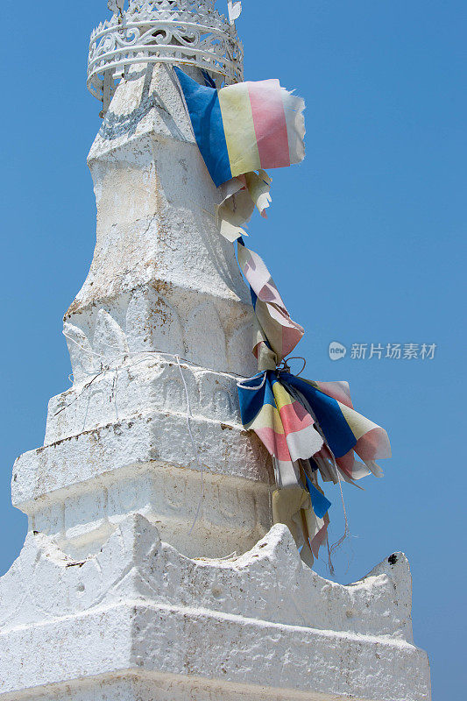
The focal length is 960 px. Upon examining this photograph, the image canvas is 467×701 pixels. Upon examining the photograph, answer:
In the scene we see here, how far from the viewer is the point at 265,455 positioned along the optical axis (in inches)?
237

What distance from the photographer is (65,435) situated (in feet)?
20.0

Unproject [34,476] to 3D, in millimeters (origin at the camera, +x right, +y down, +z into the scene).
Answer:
(-1261, 797, 6098)

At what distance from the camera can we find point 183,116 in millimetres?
6465

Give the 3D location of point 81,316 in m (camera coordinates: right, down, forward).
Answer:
(-1.00, -0.22, 6.35)

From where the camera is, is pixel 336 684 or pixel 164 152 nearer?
pixel 336 684

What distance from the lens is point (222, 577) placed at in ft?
16.3

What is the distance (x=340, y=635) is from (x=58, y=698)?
1572mm

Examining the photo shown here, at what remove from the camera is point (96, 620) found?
4.66 metres

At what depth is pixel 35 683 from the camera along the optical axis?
195 inches

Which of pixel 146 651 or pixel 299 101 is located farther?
pixel 299 101

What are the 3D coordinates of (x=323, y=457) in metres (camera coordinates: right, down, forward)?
(0.58, 0.69, 6.21)

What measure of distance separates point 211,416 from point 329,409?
843 millimetres

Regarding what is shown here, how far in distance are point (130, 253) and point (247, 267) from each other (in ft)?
2.52

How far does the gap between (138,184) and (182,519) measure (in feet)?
7.42

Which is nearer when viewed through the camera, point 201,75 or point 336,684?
point 336,684

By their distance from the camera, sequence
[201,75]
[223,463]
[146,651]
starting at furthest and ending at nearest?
[201,75], [223,463], [146,651]

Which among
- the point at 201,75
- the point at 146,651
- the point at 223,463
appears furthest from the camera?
the point at 201,75

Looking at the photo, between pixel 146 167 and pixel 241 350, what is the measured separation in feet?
4.44

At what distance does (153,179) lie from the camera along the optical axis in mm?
6281

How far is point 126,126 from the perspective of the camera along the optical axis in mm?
6461

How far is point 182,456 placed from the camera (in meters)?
5.48

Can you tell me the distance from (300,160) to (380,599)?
280cm
